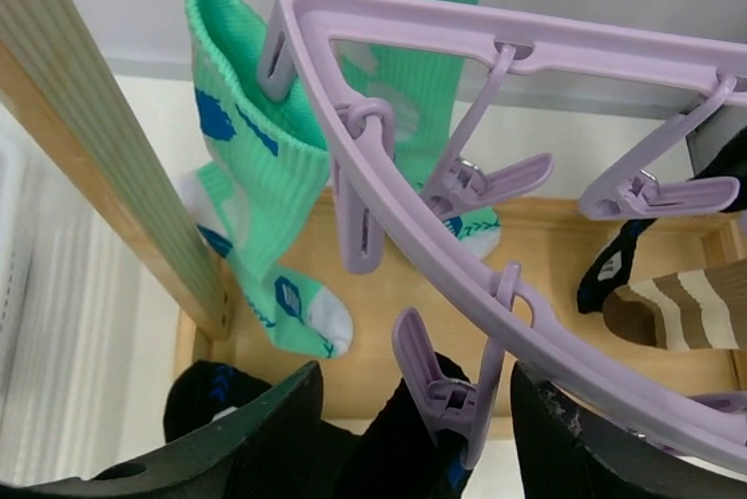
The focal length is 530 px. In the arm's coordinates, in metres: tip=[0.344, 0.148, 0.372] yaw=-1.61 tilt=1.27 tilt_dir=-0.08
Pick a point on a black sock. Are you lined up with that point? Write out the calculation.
Black sock: at (398, 488)
Where the gripper would land if it went straight down: (412, 375)
Offset right in the image: about -0.001 m
Offset up in the image: about -0.031 m
Image right, in the arm's axes = (cos(yaw), sin(yaw)) = (cos(-1.61), sin(-1.61)) = (-0.039, -0.999)
Image up, in the arm's axes = (-sin(yaw), cos(yaw)) = (0.999, -0.039)
Move = offset right * image right + offset up * image up = -0.001 * (-0.039, -0.999) + (-0.031) * (0.999, -0.039) = (-0.031, 0.002) m
Target = tip + move = (0.344, 0.148) + (-0.031, 0.002) = (0.313, 0.150) m
Length of the move = sqrt((-0.031)^2 + 0.002^2) = 0.031 m
Lined up (within 0.02 m)? 0.031 >= 0.02, so no
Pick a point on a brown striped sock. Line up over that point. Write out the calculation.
Brown striped sock: at (670, 316)
Where the gripper would land if it went straight down: (412, 375)
Offset right in the image: about 0.245 m
Offset up in the image: about 0.116 m
Image right, in the arm's axes = (cos(yaw), sin(yaw)) = (cos(-1.61), sin(-1.61)) = (-0.039, -0.999)
Image up, in the arm's axes = (-sin(yaw), cos(yaw)) = (0.999, -0.039)
Move = offset right * image right + offset up * image up = 0.245 * (-0.039, -0.999) + 0.116 * (0.999, -0.039) = (0.106, -0.249) m
Target = tip + move = (0.344, 0.148) + (0.106, -0.249) = (0.450, -0.101) m
Length of the move = sqrt(0.106^2 + (-0.249)^2) = 0.271 m
Lined up already (within 0.02 m)? 0.271 >= 0.02, so no
